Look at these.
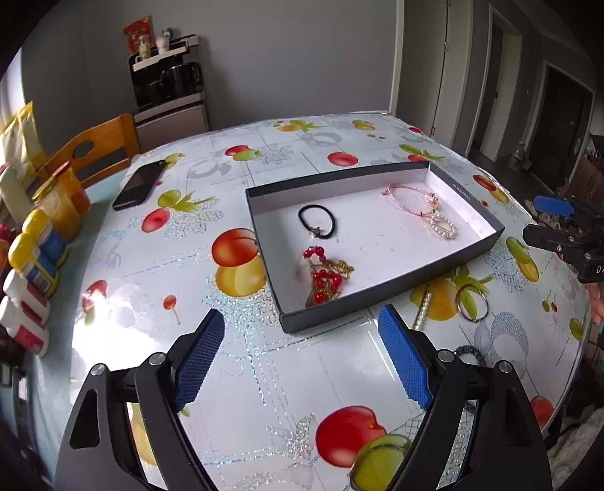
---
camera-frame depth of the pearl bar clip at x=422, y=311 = 195 millimeters
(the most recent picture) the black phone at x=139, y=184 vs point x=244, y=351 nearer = Point x=244, y=351
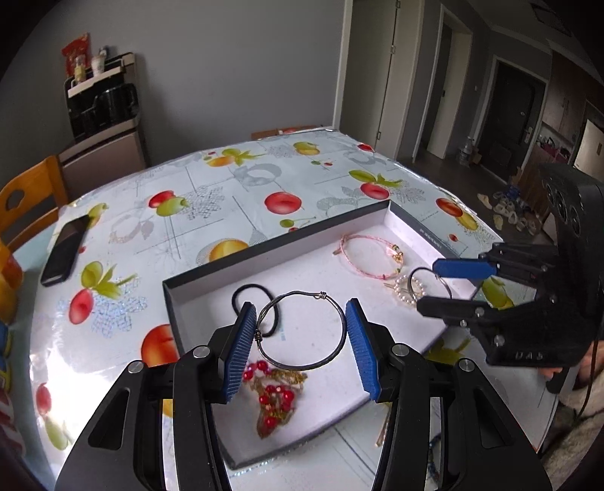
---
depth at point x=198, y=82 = 913 millimeters
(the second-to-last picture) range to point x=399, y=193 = 322 millimeters
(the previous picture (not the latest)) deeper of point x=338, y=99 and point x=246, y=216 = Point x=338, y=99
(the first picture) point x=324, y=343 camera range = 185 millimeters
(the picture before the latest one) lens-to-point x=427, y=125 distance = 1969 millimeters
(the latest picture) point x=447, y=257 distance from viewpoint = 243 millimeters
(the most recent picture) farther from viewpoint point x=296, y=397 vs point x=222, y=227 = Point x=222, y=227
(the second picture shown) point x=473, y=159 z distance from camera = 2771 millimeters
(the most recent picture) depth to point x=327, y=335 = 203 millimeters
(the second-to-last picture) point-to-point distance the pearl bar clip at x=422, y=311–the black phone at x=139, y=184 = 507 millimeters
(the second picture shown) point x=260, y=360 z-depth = 169 millimeters
